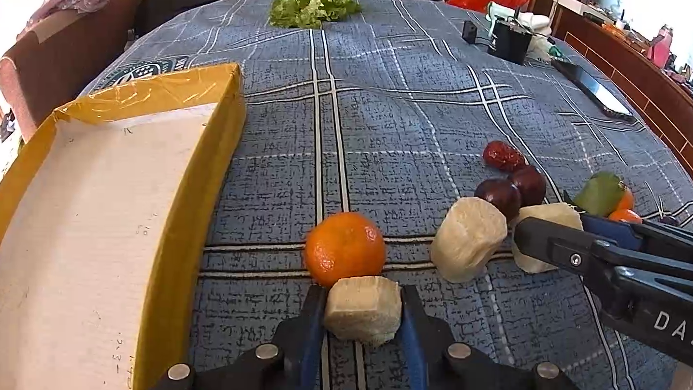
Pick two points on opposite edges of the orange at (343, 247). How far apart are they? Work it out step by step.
Physical size ≈ 3.4 cm
Edge pixels: (303, 257), (382, 238)
Size in pixels = √((382 − 303)² + (257 − 238)²) = 81 px
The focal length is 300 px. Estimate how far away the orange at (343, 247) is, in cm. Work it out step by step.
Distance from the camera = focal length × physical size ÷ size in pixels = 300 × 3.4 ÷ 81 = 12.6 cm
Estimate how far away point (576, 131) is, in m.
0.215
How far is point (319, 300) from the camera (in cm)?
10.6
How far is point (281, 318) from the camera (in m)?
0.120
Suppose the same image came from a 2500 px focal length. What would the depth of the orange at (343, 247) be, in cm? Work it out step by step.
Distance from the camera = focal length × physical size ÷ size in pixels = 2500 × 3.4 ÷ 81 = 104.9 cm
